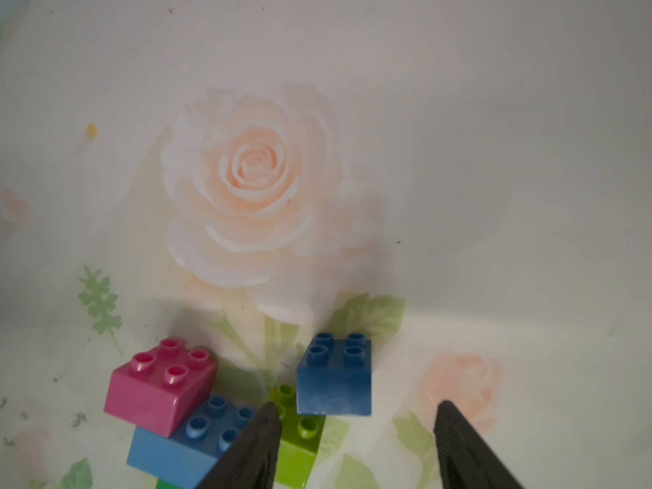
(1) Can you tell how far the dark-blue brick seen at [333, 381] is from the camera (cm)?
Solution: About 11.5 cm.
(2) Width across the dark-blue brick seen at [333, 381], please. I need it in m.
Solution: About 0.032 m.
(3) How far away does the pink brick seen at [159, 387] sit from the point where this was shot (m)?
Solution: About 0.131 m.
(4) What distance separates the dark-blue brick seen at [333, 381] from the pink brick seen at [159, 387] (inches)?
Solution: About 3.4 in.
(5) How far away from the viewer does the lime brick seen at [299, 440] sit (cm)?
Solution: About 13.0 cm.
